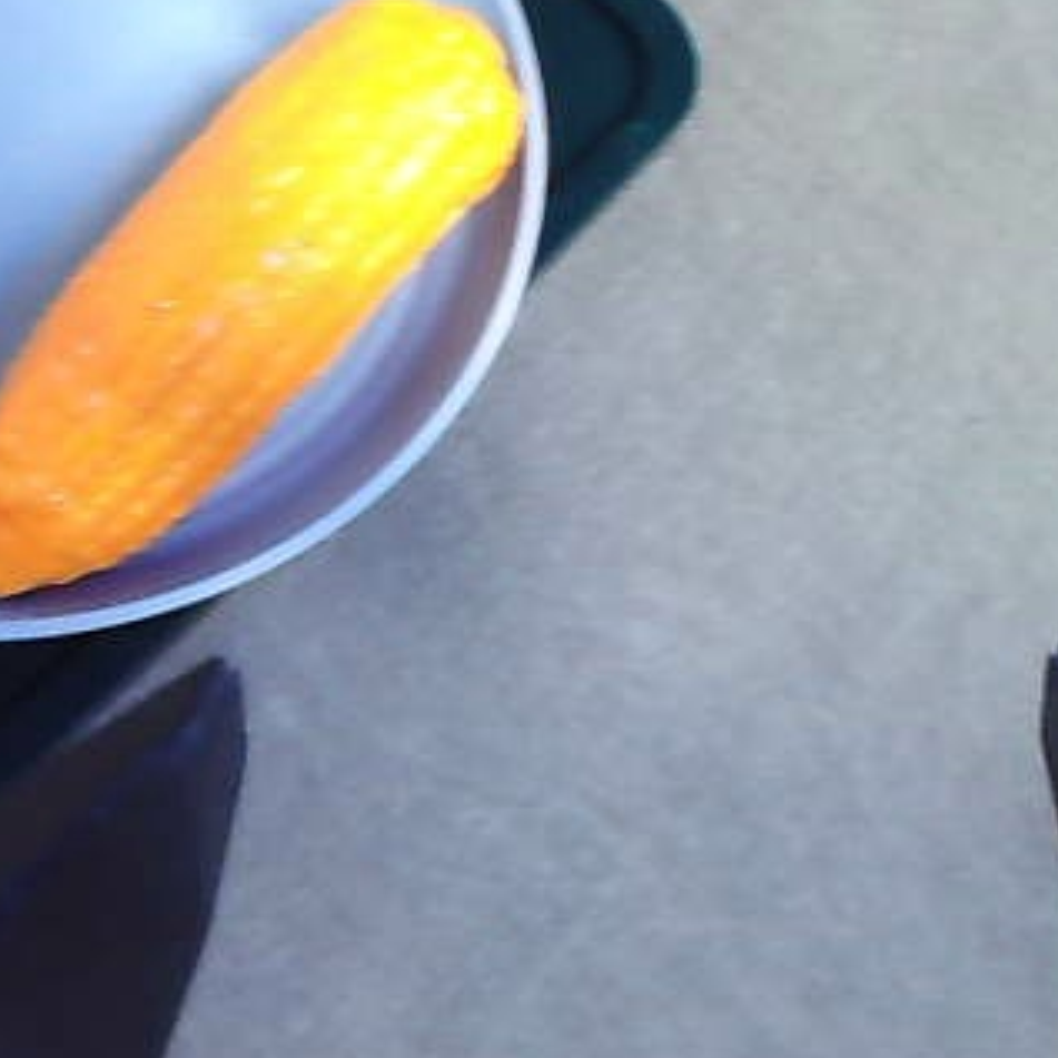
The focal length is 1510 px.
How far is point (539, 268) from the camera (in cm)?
33.4
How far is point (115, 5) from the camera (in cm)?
33.0
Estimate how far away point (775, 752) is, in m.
0.313
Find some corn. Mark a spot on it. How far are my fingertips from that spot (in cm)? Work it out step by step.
Where the fingertips would meet: at (661, 693), depth ~ 12.3 cm
Corn: at (241, 332), depth ~ 26.7 cm
Ahead = object depth - fingertip depth = 26.7 - 12.3 = 14.4 cm
Right of the fingertips ~ -7.3 cm
Down from the fingertips ~ -2.9 cm
Total distance = sqrt(ahead**2 + right**2 + down**2) = sqrt(14.4**2 + (-7.3)**2 + (-2.9)**2) = 16.4 cm
